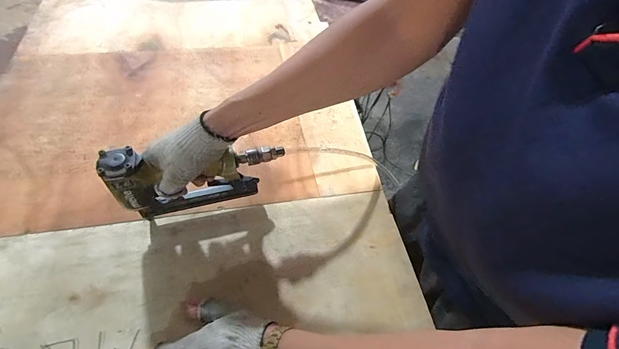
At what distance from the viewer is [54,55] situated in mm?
717

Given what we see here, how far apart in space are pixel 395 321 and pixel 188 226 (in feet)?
1.10

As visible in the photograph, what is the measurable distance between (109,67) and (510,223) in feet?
2.59

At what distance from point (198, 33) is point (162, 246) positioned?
53.5cm

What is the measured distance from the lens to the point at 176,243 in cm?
50.1

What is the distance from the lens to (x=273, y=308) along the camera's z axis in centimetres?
45.9

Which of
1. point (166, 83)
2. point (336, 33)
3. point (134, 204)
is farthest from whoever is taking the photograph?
point (166, 83)

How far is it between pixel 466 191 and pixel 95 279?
0.48 metres

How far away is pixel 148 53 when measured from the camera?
0.75 m

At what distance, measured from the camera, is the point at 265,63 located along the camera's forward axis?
29.49 inches

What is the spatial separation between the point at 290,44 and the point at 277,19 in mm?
104

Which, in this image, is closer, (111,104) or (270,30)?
(111,104)

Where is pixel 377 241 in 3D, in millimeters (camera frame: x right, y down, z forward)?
(109, 106, 532)

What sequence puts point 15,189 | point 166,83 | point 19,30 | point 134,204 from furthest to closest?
1. point 19,30
2. point 166,83
3. point 15,189
4. point 134,204

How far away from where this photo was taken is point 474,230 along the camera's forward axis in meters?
0.27

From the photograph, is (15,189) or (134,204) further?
(15,189)

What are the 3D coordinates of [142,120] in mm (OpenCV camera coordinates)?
(-316, -102, 634)

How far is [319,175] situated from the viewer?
0.60 meters

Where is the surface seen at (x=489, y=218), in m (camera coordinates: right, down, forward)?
(0.134, 0.033, 0.248)

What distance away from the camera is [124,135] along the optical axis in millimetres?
607

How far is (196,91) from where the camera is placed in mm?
688

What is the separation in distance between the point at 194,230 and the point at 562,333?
1.507ft

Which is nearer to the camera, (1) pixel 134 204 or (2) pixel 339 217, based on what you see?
(1) pixel 134 204
